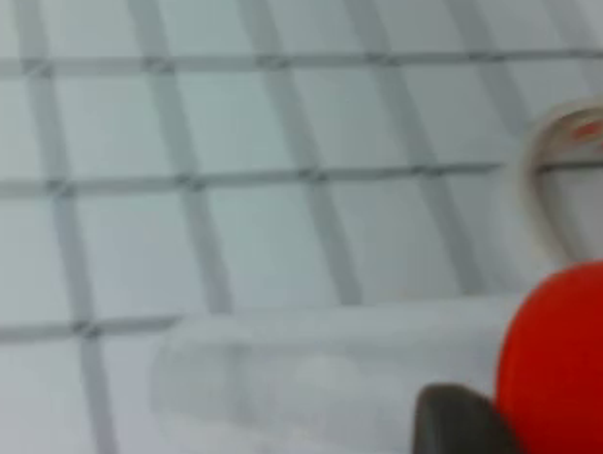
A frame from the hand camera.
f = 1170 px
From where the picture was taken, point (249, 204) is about 37 centimetres away.
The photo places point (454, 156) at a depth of 40 centimetres.
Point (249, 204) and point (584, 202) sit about 11 centimetres from each other.
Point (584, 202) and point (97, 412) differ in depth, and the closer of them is point (97, 412).
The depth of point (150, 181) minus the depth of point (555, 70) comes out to -7 centimetres.
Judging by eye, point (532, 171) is 39 centimetres from the camera.
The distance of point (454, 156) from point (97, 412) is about 15 centimetres.
